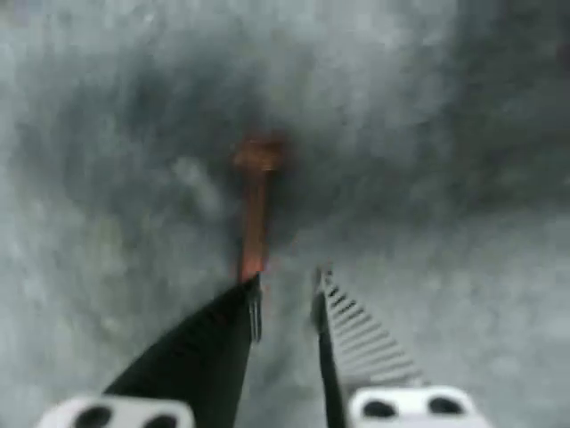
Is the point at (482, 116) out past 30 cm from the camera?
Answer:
No
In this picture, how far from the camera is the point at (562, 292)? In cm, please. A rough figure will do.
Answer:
15 cm
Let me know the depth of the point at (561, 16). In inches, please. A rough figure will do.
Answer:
5 in
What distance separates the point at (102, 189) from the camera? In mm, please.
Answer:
164 mm
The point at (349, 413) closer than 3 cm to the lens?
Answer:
No
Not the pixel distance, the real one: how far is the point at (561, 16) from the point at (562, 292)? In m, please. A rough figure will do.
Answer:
0.09 m
